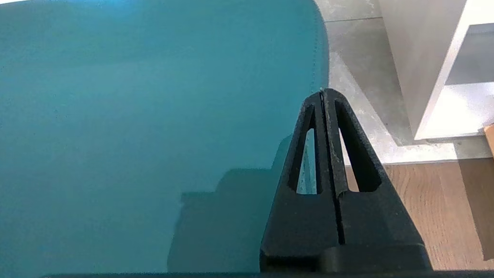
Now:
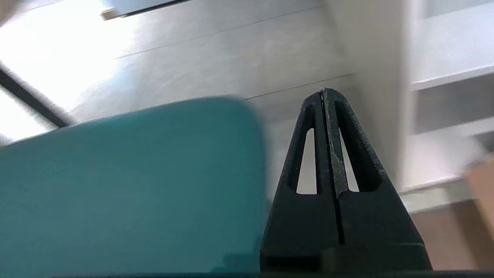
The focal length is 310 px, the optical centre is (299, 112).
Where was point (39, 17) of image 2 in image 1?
out of view
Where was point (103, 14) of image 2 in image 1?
out of view
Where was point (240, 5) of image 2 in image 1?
out of view
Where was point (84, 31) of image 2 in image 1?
out of view
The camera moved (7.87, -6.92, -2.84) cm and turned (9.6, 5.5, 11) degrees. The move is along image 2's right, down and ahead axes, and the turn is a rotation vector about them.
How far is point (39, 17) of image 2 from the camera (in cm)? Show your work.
In image 1: out of view, so can't triangulate
Depth ≈ 237.3 cm
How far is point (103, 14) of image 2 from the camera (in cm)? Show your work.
In image 1: out of view, so can't triangulate
Depth ≈ 206.0 cm
